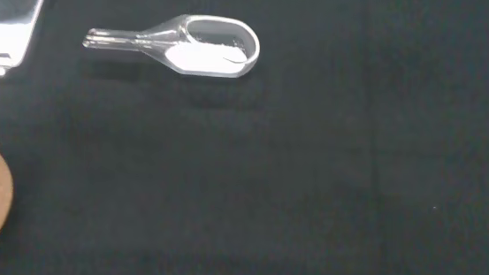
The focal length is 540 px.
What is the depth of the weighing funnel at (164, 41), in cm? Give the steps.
Physical span ≈ 11.0 cm
Edge pixels: (86, 35), (259, 50)
Span in pixels = sqrt((259 - 86)^2 + (50 - 35)^2) = 174 px
Depth = focal length * physical span / span in pixels = 540 * 11.0 / 174 = 34.1 cm
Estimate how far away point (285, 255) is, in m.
0.273
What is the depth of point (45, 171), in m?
0.297
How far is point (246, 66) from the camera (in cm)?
32.9
